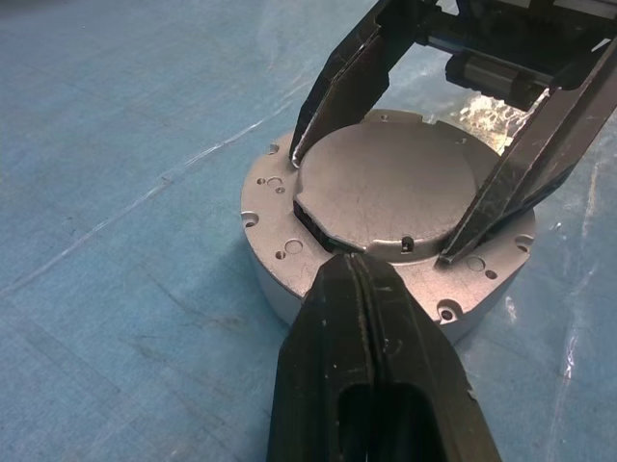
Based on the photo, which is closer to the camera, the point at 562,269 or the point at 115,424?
the point at 115,424

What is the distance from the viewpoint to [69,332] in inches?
5.09

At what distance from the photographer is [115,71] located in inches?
9.88

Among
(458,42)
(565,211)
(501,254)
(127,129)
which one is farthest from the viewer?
(127,129)

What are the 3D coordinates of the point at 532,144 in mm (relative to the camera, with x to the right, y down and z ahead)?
(57, -24, 95)

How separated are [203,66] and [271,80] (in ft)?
0.17

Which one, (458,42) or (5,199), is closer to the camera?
(458,42)

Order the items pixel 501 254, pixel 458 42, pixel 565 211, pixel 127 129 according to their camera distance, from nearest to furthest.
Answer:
pixel 501 254, pixel 458 42, pixel 565 211, pixel 127 129

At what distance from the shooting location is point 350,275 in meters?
0.08

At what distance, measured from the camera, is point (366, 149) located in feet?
0.41

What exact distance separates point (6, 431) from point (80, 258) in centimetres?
6.3

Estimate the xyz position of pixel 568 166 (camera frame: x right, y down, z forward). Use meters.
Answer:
(0.064, -0.018, 0.092)

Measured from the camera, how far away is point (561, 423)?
11.0 centimetres

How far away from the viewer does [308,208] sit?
111mm

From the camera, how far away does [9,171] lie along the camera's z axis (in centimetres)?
18.5

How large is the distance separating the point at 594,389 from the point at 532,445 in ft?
0.10

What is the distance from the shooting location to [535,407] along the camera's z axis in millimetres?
113

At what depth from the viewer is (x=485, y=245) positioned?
0.11 m

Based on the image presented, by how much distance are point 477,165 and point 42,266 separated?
0.17 metres

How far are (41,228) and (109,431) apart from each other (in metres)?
0.10

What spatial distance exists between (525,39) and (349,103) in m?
0.06

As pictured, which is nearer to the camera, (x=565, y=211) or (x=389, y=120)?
(x=389, y=120)

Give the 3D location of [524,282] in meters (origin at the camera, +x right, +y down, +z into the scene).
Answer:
(0.081, 0.017, 0.142)
